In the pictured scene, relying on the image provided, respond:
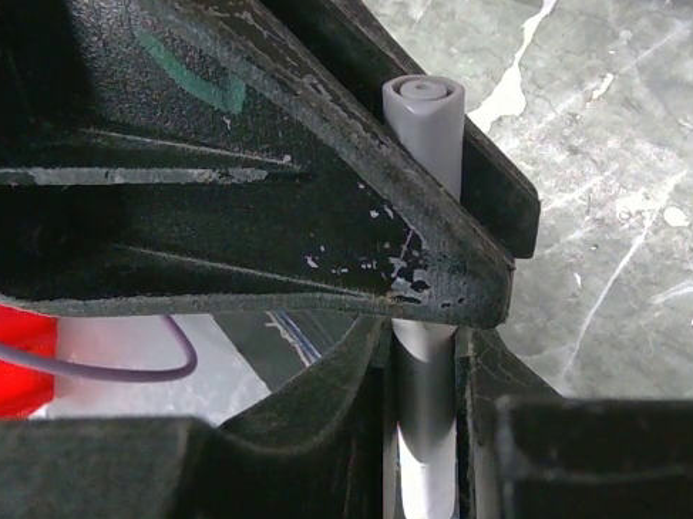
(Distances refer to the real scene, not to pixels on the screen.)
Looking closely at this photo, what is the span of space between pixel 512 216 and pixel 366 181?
0.102ft

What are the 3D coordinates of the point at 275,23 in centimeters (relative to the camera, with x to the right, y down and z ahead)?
(-0.9, -3.2, 8.5)

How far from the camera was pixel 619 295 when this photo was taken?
0.219 m

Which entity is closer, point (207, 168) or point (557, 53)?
point (207, 168)

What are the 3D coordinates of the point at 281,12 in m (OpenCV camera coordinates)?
(-0.010, -0.038, 0.095)

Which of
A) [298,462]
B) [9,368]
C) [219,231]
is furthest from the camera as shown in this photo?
[9,368]

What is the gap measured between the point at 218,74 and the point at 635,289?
18.2 cm

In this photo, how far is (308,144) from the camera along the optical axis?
86mm

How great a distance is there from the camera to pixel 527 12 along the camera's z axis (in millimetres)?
219

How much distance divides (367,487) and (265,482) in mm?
35

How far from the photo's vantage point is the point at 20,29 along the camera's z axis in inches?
3.55

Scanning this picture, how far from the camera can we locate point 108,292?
0.105 metres

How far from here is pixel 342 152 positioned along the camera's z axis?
0.083m

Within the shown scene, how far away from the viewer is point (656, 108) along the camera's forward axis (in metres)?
0.192

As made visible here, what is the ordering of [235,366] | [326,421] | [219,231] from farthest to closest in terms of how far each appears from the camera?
[235,366] > [219,231] > [326,421]

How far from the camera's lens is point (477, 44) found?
239 millimetres

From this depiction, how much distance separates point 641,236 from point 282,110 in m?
0.167

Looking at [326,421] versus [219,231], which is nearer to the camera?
[326,421]

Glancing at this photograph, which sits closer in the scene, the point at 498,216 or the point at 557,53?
the point at 498,216

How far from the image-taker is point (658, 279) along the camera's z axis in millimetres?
206

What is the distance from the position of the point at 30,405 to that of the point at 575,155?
0.681m

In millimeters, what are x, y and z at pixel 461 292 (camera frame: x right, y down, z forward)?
(18, 5, 93)
